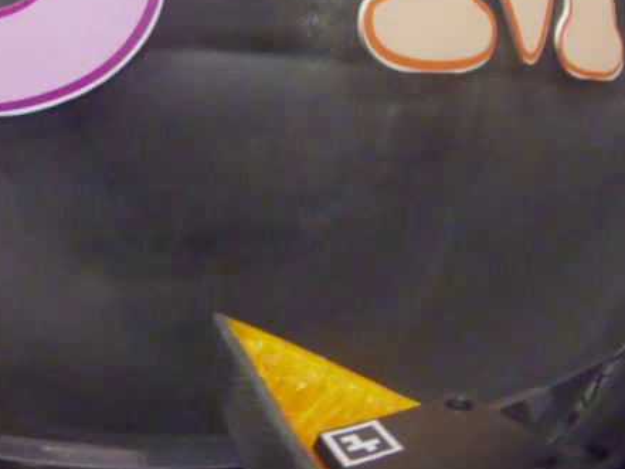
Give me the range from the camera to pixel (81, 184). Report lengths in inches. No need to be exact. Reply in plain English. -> The estimated depth of pixel (81, 184) from the camera is 10 in.
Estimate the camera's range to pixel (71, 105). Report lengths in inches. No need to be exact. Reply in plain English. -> Looking through the camera, pixel (71, 105) is about 9 in away.
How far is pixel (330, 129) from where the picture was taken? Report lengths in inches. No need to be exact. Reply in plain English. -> Along the camera's viewing axis, pixel (330, 129) is 11 in out.
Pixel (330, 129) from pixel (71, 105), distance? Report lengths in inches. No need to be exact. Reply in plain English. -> The direct distance between pixel (330, 129) and pixel (71, 105) works out to 6 in.
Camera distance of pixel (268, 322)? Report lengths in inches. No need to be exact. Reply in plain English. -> The camera is separated from pixel (268, 322) by 13 in.
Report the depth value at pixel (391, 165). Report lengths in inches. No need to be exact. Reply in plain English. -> From where the picture was taken, pixel (391, 165) is about 12 in away.
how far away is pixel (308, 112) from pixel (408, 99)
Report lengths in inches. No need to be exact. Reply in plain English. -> The actual distance between pixel (408, 99) and pixel (308, 112) is close to 3 in.
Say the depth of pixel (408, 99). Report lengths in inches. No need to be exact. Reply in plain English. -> Looking through the camera, pixel (408, 99) is about 11 in away.
